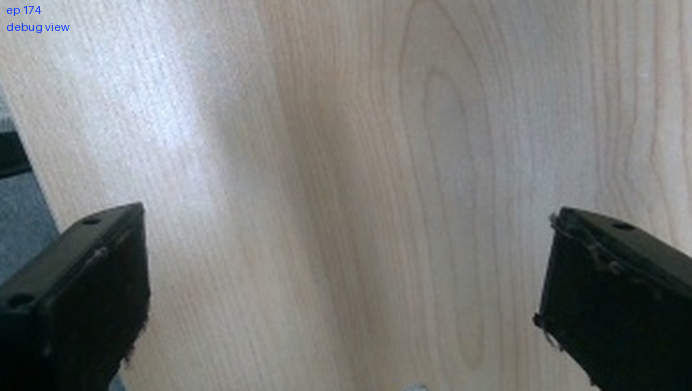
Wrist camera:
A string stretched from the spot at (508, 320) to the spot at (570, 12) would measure 100 millimeters.
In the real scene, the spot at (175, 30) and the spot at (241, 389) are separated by 122 millimeters, point to point.
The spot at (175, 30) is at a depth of 142 millimeters.
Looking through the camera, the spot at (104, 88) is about 143 millimeters away.
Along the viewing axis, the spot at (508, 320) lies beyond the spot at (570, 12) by 25 millimeters.
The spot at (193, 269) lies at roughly 161 millimeters from the camera.
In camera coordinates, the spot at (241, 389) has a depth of 175 millimeters.
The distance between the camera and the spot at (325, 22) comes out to 146 millimeters.
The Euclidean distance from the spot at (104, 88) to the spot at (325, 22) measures 67 millimeters.
